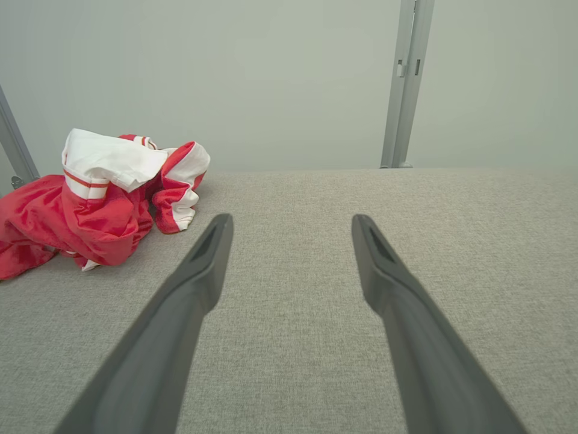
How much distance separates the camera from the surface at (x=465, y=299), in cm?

About 24.2 cm.

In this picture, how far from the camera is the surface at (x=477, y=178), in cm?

About 40.9 cm.

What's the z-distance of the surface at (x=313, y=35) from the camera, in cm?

About 61.4 cm.

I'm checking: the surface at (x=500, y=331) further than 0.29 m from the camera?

No.

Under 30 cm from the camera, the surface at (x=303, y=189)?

No.

